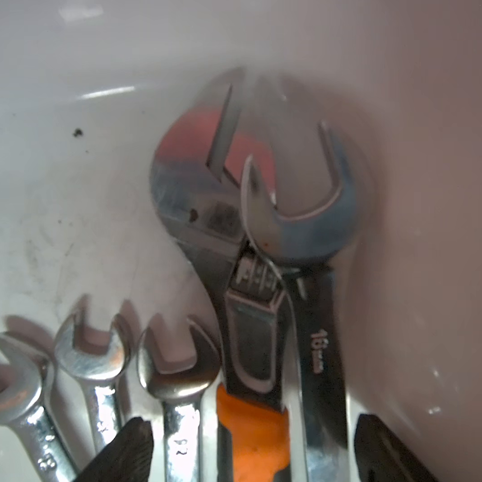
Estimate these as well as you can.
The separation between the fingertips and the silver wrench seen at <94, 364> measures 0.058 meters.
